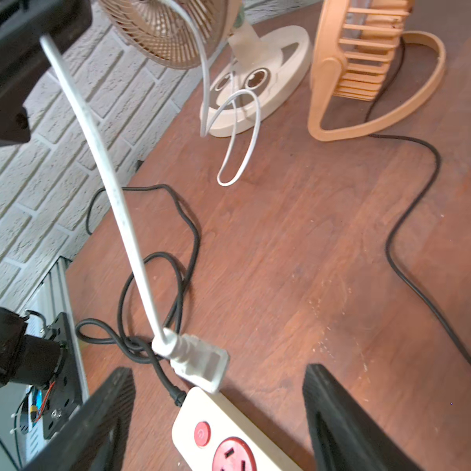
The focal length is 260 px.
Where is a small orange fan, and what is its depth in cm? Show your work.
Pixel: (359, 31)
Endpoints: (311, 70), (443, 70)
Apparent size = 443 - 311 = 132 px
Real size ~ 12.3 cm
Distance from the camera = focal length * real size / apparent size = 260 * 12.3 / 132 = 24.2 cm
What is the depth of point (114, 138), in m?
0.63
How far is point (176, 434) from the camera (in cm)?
22.0
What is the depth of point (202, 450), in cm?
20.0
